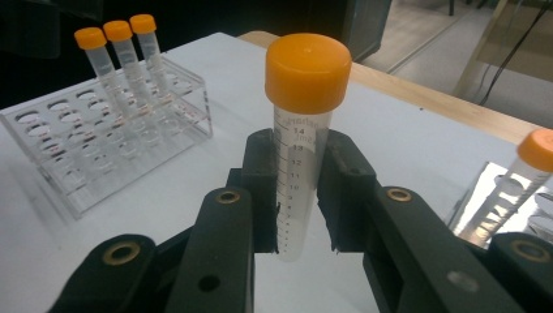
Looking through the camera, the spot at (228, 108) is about 36.8 cm away.
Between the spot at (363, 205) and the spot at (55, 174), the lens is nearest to the spot at (363, 205).
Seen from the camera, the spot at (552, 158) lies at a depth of 13.1 cm.
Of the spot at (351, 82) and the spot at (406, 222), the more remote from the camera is the spot at (351, 82).
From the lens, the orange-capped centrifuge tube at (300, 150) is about 7.3 cm away.
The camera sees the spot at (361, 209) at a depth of 7.6 cm.
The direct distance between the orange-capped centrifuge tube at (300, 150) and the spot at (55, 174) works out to 23.0 cm.
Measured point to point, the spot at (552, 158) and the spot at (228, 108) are 31.0 cm apart.
